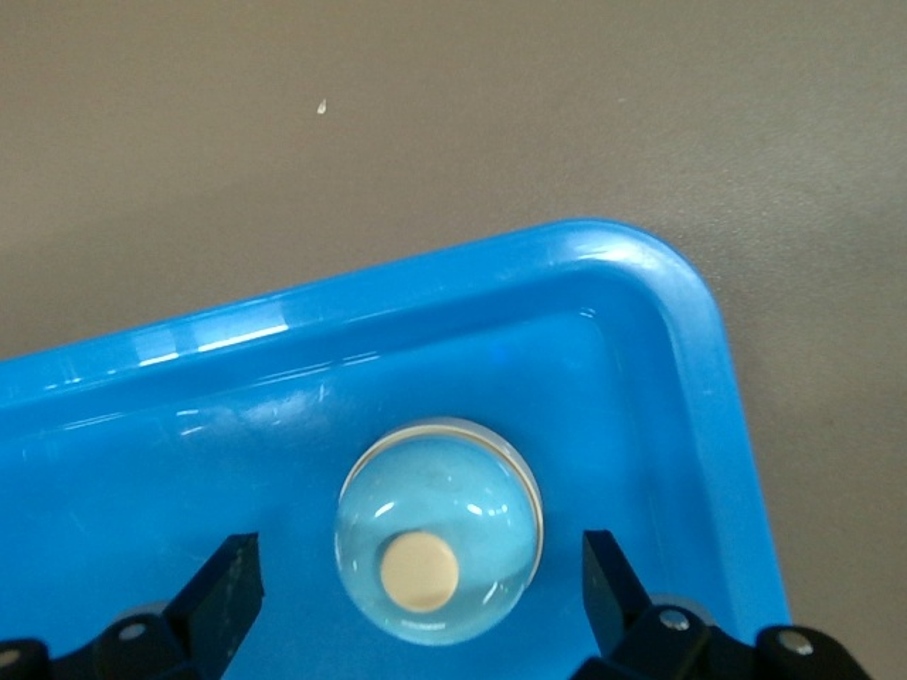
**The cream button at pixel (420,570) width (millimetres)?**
19 mm

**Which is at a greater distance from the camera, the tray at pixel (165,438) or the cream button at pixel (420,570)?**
The tray

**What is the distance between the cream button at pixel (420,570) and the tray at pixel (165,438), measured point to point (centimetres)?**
10.9 cm

